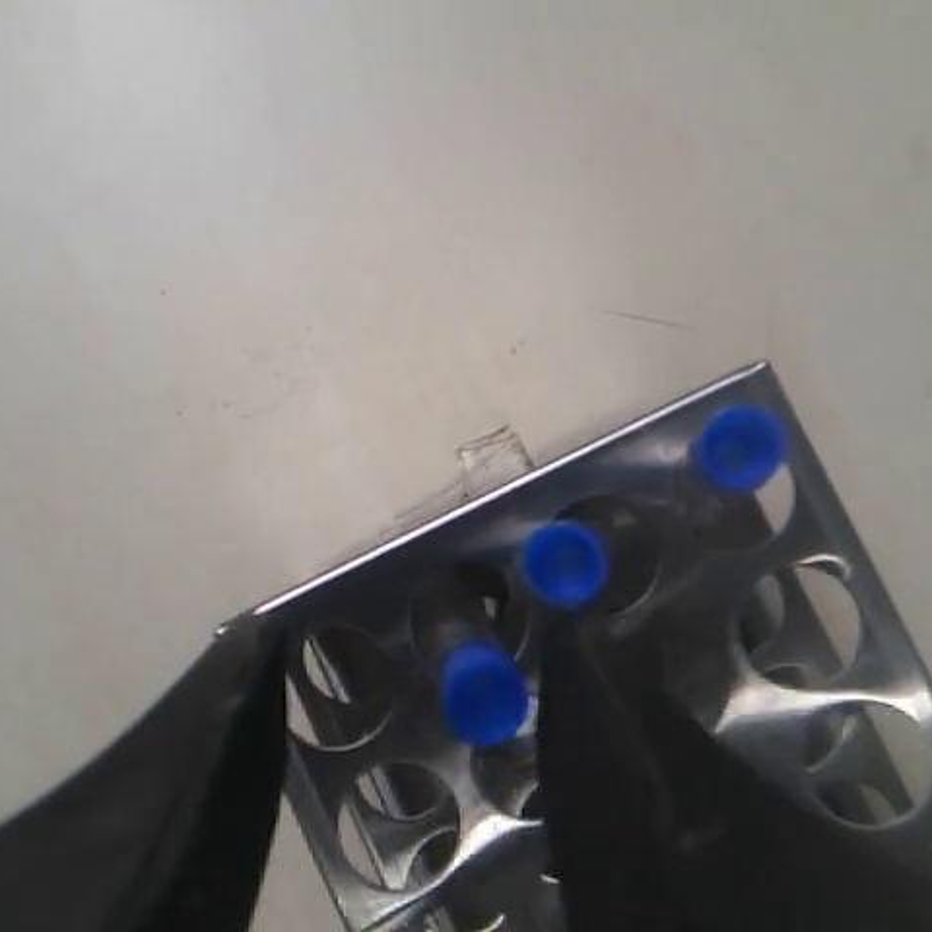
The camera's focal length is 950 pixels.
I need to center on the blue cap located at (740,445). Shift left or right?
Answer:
Right
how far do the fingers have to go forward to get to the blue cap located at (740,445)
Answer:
About 2.5cm
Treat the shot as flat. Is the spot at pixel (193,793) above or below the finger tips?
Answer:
Below
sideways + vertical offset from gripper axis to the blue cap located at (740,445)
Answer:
Right by 4.6cm; up by 2.2cm
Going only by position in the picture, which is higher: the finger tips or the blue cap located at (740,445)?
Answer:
The blue cap located at (740,445)
